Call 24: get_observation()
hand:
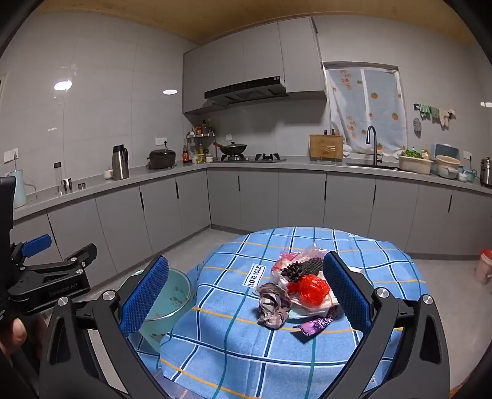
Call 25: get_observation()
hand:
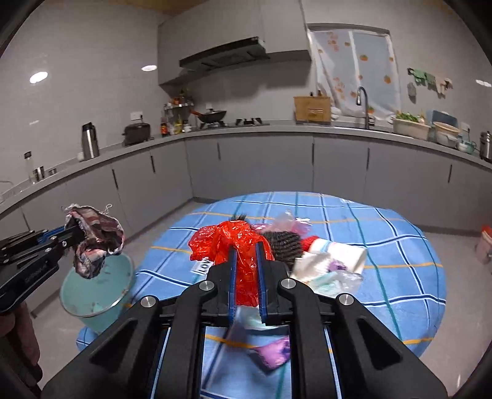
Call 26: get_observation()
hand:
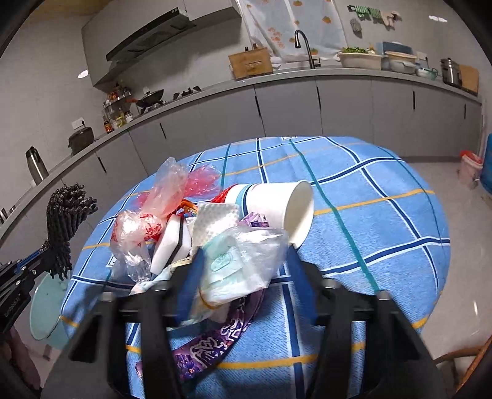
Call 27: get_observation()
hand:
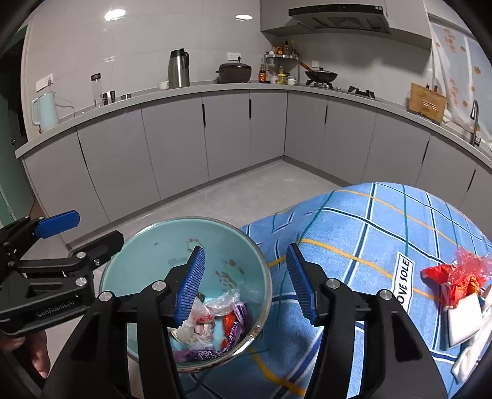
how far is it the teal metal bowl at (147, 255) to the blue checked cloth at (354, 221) About 32.5 centimetres
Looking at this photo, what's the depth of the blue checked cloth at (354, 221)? About 24.4 centimetres
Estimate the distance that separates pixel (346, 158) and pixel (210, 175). About 108.1 centimetres
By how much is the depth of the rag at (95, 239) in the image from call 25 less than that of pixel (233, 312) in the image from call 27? 14.5 centimetres
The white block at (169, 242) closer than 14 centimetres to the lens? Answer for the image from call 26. No
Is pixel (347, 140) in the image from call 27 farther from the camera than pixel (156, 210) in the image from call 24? No
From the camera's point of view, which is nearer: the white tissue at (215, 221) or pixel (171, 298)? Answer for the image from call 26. Pixel (171, 298)
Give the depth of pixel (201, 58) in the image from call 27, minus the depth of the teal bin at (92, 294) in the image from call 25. 101.0 centimetres
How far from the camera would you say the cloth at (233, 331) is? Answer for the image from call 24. About 29.1 centimetres
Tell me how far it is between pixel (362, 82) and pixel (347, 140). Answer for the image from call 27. About 77.2 centimetres
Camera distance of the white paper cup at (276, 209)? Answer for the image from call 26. About 16.9 centimetres
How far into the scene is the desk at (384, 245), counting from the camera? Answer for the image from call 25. About 30.7 centimetres
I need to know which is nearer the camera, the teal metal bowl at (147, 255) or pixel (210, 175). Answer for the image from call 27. The teal metal bowl at (147, 255)
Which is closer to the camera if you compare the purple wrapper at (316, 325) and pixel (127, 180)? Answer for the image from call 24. The purple wrapper at (316, 325)
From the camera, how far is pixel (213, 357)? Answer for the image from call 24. About 26.7 centimetres
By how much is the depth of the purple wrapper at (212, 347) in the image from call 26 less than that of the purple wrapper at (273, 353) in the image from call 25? 3.6 centimetres
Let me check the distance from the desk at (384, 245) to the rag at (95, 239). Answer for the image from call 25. About 48.3 centimetres
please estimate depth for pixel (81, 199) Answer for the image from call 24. About 92.1 centimetres
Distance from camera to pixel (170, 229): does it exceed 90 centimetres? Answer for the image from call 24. Yes
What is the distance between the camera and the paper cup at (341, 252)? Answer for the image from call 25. About 25.8 centimetres
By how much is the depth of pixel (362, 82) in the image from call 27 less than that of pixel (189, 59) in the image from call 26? 19.7 centimetres
